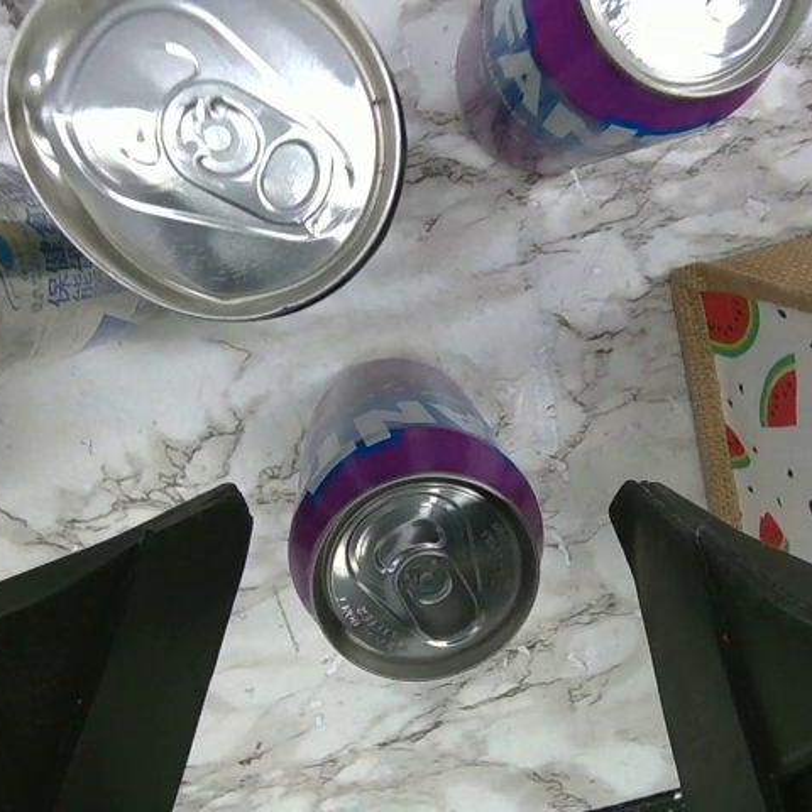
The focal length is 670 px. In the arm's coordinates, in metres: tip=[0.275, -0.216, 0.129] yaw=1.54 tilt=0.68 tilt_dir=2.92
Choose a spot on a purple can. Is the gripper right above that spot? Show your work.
Purple can: pixel (416, 559)
Spot straight below the gripper: (435, 497)
Error right in the picture ≈ -0.005 m
Error up in the picture ≈ -0.013 m
Picture right, in the arm's axes = (cos(yaw), sin(yaw)) = (cos(1.54), sin(1.54)) = (0.031, 1.000)
Picture up, in the arm's axes = (-sin(yaw), cos(yaw)) = (-1.000, 0.031)
Move = error right * picture right + error up * picture up = -0.005 * (0.031, 1.000) + (-0.013) * (-1.000, 0.031) = (0.013, -0.005) m
Target = tip + move = (0.275, -0.216) + (0.013, -0.005) = (0.288, -0.221) m
Length of the move = sqrt(0.013^2 + (-0.005)^2) = 0.014 m
Lined up (within 0.02 m)? 0.014 < 0.02, so yes
